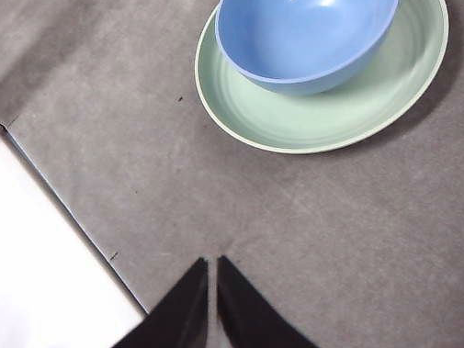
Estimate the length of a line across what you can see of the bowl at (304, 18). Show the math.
True size ≈ 13.3 cm
Edge pixels: (216, 23), (390, 23)
Size in the image = 390 - 216 = 174 px
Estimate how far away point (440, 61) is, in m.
0.289
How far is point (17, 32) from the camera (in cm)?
53.1
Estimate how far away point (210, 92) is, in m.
0.371
